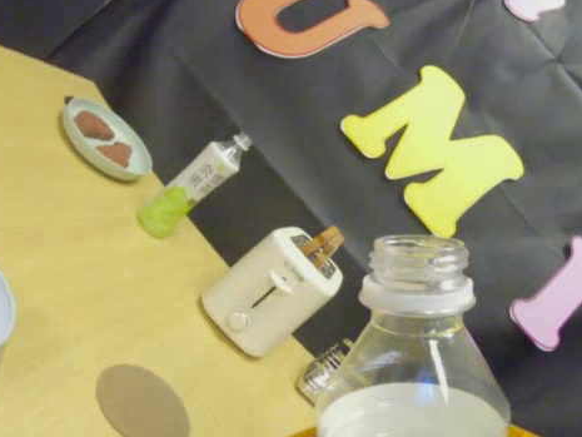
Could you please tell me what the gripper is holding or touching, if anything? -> A clear, uncapped bottle
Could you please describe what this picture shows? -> A tilted view shows a clear, uncapped bottle in front of a light wooden table with a cream toaster, a bottle with a green lower part, and a plate of brown food, beside a black cloth with colourful letters.
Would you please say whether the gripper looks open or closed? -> Closed around an object
The cream toaster seen at (270, 291) to the round brown coaster seen at (143, 407), how far? -> 23.7 centimetres
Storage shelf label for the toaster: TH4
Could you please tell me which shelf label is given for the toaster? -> The shelf label for the toaster is TH4.
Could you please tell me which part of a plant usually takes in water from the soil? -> The roots usually take in water from the soil.
